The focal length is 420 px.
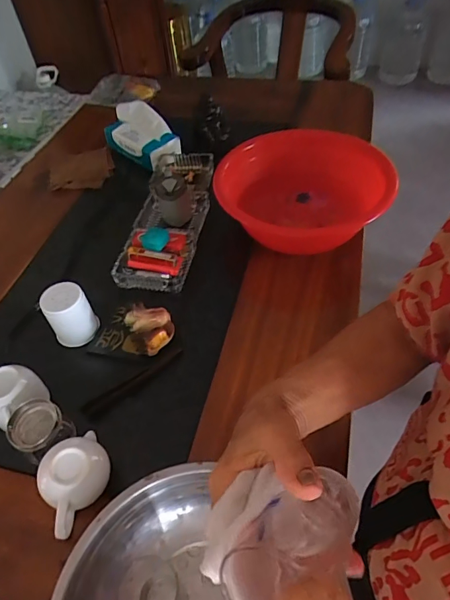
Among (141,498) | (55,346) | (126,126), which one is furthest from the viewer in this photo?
(126,126)

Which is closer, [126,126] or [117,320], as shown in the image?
[117,320]

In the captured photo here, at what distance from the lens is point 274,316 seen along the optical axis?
669mm

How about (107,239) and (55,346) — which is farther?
(107,239)

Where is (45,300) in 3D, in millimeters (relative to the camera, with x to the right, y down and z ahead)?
(-261, 0, 621)

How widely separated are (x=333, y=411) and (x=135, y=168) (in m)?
0.765

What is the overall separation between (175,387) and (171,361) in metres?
0.041

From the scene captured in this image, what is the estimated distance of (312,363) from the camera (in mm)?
354

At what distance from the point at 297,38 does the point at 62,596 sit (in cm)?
186.7

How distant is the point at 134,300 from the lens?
0.703m

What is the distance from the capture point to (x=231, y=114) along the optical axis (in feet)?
3.264

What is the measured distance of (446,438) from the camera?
293 mm

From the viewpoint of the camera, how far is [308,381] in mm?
338

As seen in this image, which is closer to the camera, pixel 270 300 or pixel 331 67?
pixel 270 300

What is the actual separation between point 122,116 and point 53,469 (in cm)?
77.5

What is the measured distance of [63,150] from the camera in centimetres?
100.6

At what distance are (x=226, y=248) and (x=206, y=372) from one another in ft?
0.805

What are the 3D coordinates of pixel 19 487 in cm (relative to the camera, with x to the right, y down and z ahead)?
(-25.0, 22.8, 51.8)

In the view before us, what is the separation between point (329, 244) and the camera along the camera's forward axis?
716 millimetres

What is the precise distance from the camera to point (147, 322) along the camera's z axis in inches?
25.85

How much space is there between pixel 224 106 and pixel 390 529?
0.897m

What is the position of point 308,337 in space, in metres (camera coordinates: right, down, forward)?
(0.126, 0.056, 0.642)

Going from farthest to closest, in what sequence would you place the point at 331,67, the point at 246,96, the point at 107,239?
the point at 331,67, the point at 246,96, the point at 107,239
